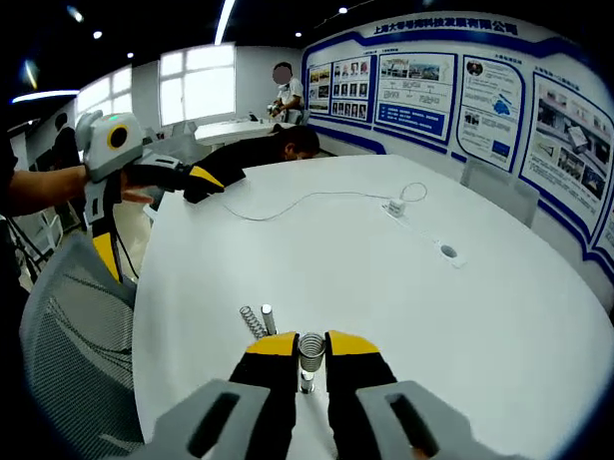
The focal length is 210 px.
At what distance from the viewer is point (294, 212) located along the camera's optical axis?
0.496m

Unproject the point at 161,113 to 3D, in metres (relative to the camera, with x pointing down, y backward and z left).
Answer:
(-2.458, -3.117, 3.075)

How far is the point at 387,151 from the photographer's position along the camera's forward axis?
2.536m

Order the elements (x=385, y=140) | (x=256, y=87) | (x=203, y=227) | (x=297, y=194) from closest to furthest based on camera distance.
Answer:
(x=203, y=227), (x=297, y=194), (x=385, y=140), (x=256, y=87)

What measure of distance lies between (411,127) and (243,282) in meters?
2.538

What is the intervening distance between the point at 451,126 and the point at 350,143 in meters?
1.825

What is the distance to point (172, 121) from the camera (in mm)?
3326

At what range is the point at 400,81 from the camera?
6.201 ft

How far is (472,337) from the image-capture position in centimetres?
20.8

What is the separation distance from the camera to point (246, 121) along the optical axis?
3.000 metres

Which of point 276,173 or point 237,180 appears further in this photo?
point 276,173

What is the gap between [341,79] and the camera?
279.4 cm

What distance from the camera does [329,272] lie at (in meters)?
0.334

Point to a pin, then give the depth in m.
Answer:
(306, 383), 0.153 m

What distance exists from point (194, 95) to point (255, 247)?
4.626 metres

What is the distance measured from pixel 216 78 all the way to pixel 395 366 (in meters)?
4.947

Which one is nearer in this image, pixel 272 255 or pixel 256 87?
pixel 272 255

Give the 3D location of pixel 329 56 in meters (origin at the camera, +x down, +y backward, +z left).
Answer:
(-3.131, -2.814, -0.378)
